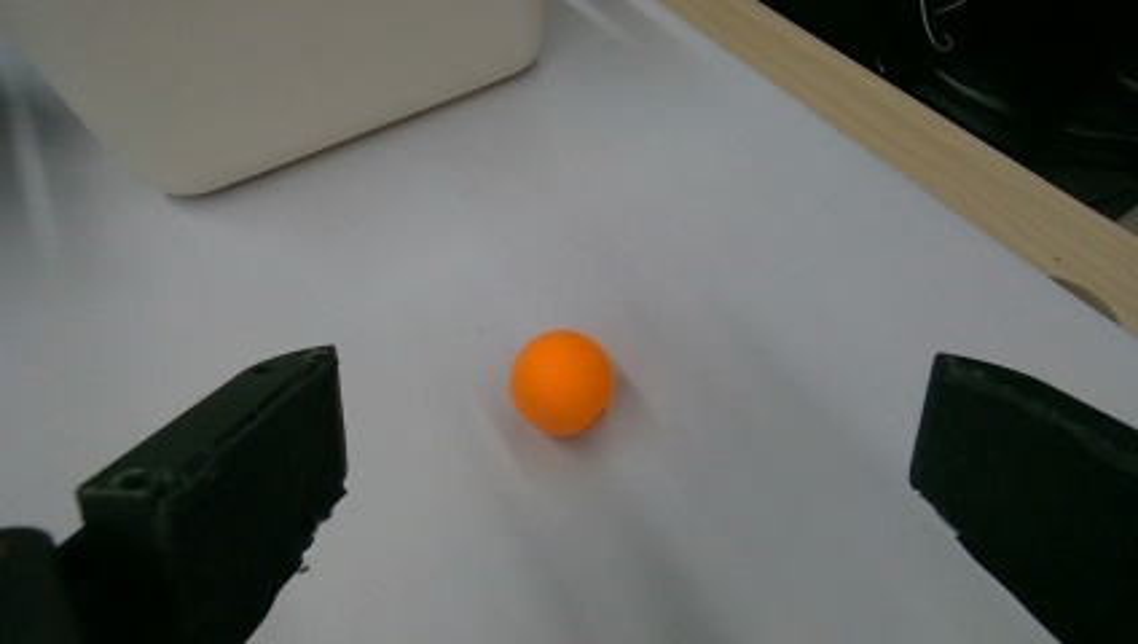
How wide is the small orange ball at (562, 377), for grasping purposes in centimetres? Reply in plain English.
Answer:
I'd estimate 3.7 centimetres.
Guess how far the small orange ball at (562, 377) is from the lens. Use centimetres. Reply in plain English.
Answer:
Roughly 20.7 centimetres from the viewpoint.
